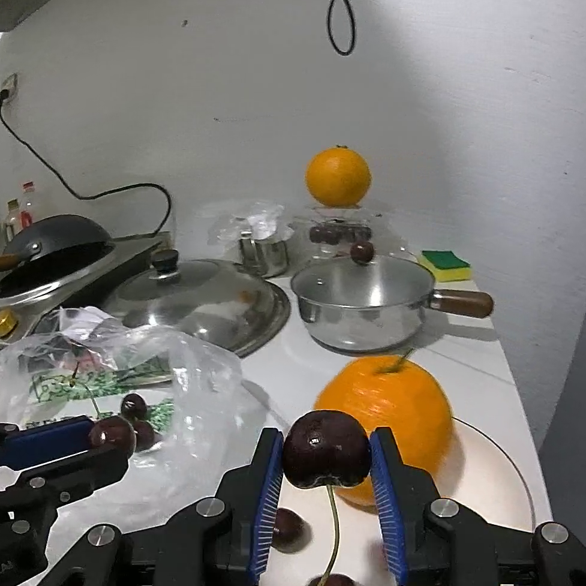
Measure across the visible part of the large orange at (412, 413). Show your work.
Physical span ~ 7.6 cm
Endpoints: (341, 371), (451, 437)
Span in the image = sqrt((451 - 341)**2 + (437 - 371)**2) = 128 px
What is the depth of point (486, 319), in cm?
46.1
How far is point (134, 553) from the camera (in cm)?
6.4
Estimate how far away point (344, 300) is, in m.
0.448
